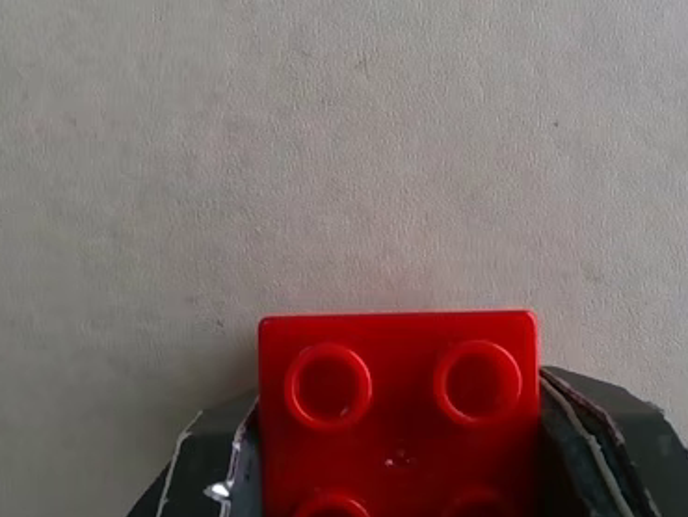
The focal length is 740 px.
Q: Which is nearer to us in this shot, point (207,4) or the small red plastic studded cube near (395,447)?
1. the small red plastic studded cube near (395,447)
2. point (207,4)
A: 1
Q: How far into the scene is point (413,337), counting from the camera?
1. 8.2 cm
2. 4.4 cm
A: 1
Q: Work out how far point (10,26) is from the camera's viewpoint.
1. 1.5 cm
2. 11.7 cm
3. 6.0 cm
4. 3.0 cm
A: 2
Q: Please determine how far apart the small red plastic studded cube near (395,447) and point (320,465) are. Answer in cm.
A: 0.9 cm.
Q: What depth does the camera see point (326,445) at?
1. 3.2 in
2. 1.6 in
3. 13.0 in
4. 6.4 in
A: 1
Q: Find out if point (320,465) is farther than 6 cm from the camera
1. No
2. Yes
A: 2
